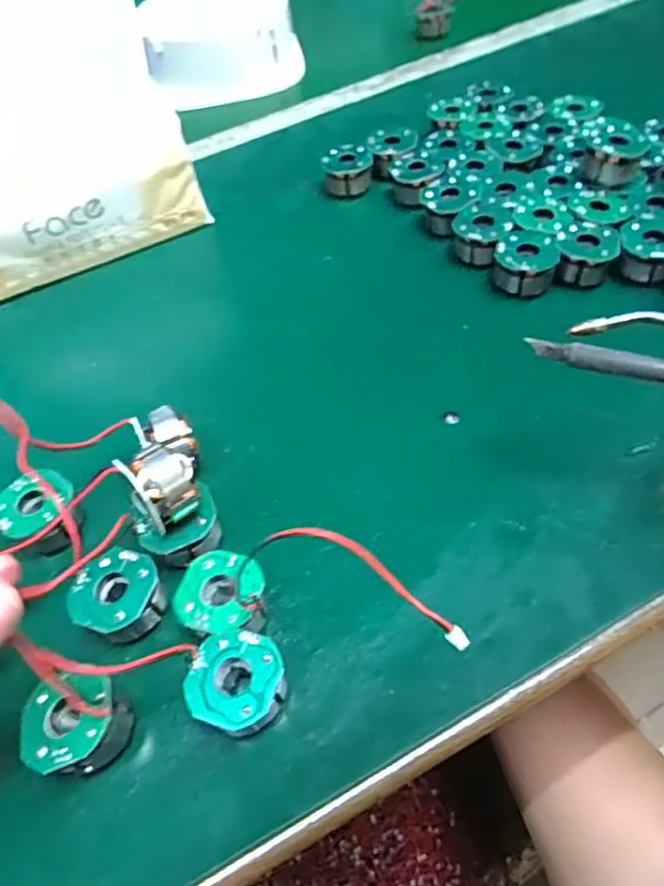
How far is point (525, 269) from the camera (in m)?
0.313
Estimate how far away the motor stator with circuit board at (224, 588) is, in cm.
22.8
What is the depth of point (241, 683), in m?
0.198
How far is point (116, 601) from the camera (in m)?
0.224
